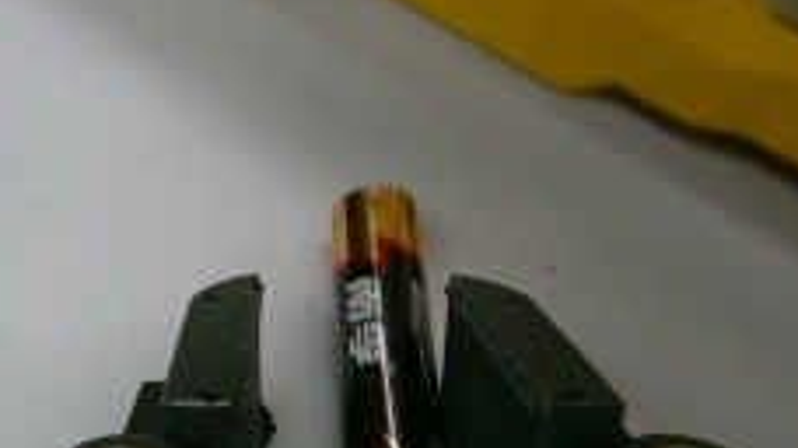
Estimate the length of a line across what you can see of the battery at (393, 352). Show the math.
Real size ≈ 1.0 cm
Opposite edges: (343, 356), (431, 349)
Apparent size = √((431 − 343)² + (356 − 349)²) = 88 px
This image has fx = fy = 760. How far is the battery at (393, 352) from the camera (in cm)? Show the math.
Depth = focal length × real size ÷ apparent size = 760 × 1.0 ÷ 88 = 8.6 cm
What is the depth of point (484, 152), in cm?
14.2
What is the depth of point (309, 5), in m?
0.16
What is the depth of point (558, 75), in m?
0.15
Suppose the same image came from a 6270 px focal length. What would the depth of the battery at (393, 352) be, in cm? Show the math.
Depth = focal length × real size ÷ apparent size = 6270 × 1.0 ÷ 88 = 71.2 cm
